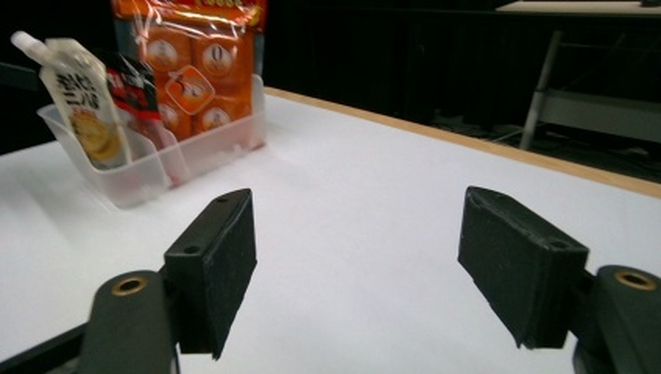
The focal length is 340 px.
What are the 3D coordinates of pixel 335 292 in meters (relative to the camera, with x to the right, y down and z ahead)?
(0.005, 0.081, 0.262)

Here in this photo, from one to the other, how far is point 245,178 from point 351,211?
0.480 ft

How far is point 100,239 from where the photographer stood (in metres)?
0.330

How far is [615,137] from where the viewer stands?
1.729 meters

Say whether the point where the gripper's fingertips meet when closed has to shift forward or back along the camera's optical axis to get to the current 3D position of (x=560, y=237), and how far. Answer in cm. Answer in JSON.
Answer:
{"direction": "back", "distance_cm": 4.2}

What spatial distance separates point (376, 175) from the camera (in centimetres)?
40.4

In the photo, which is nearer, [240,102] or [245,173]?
[245,173]

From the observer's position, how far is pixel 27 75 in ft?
1.314

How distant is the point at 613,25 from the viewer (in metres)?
0.845

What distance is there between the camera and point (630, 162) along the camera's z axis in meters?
1.655

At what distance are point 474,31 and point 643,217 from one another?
1.938m

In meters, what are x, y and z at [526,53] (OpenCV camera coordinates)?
(1.072, -0.728, 1.838)

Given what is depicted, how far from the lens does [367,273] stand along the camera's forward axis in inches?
10.88

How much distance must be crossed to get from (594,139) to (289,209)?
81.05 inches

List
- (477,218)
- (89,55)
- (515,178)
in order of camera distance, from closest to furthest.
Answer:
(477,218)
(89,55)
(515,178)

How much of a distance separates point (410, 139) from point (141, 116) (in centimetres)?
34.4

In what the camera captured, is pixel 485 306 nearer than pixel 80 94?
Yes

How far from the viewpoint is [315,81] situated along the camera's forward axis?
1.700 meters

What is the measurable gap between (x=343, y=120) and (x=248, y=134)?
0.169 meters

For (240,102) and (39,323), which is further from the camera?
(240,102)

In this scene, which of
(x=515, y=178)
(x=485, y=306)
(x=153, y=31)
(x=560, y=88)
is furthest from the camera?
(x=560, y=88)

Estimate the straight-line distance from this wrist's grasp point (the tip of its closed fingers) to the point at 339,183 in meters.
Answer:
0.282

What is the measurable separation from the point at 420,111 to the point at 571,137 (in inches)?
32.65

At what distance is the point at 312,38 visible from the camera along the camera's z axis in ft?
5.185

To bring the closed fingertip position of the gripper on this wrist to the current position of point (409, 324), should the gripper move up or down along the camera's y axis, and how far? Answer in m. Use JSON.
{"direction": "down", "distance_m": 0.089}

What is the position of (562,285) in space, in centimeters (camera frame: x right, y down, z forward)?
(4.7, 2.0, 6.8)

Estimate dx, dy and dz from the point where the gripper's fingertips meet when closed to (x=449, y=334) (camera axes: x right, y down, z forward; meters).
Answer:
(0.072, 0.093, 0.115)
